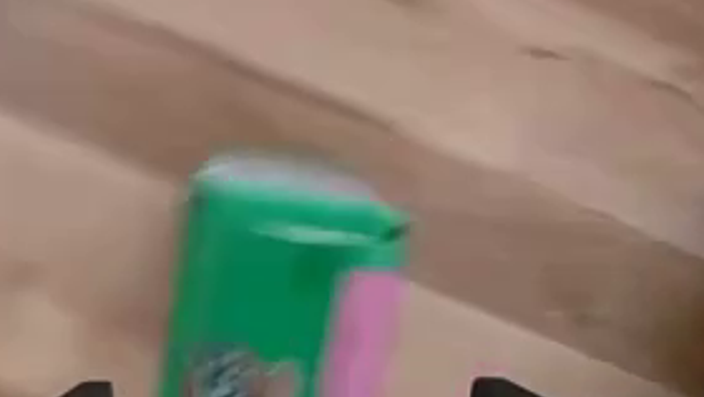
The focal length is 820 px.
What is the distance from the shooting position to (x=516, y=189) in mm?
274

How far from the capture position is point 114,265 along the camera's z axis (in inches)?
10.36

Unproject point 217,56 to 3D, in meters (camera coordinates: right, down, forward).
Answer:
(-0.043, -0.044, 0.258)

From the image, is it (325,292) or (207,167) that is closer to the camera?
(325,292)

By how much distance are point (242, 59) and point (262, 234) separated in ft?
0.42

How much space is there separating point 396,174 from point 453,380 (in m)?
0.07

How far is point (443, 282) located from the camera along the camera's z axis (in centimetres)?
27.5

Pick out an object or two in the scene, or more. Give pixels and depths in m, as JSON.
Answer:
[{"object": "green carton", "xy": [270, 365], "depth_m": 0.144}]

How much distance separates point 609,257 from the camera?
0.28 metres

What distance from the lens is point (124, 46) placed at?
25.5cm

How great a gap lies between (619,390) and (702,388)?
1.07 inches

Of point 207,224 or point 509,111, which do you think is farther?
point 509,111

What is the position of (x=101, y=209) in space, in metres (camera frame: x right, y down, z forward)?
(-0.082, 0.004, 0.260)

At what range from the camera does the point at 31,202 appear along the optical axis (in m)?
0.26

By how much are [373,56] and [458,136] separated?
3.7 centimetres

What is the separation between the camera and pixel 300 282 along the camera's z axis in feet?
0.47

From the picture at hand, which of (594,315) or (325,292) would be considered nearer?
(325,292)

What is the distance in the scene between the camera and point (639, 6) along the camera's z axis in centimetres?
27.0
